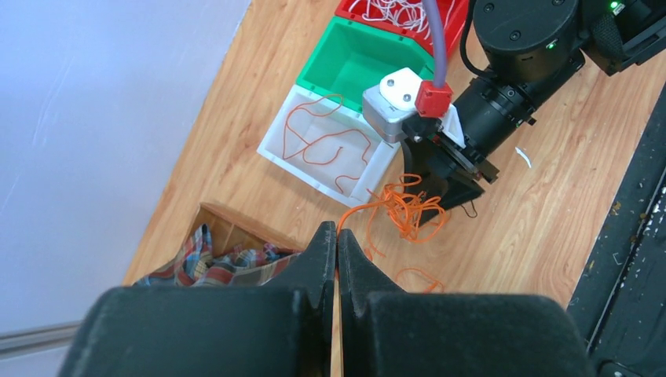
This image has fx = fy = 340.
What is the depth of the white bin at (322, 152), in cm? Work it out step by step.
Actual size ~ 18.8 cm
Edge pixels: (275, 116), (382, 176)
Size in the image = sqrt((382 - 275)**2 + (176 - 116)**2) = 123 px
Depth = focal length * actual size / size in the image = 340 * 18.8 / 123 = 52.0 cm
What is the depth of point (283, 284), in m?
0.078
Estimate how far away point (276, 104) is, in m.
0.625
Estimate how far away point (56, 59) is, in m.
0.472
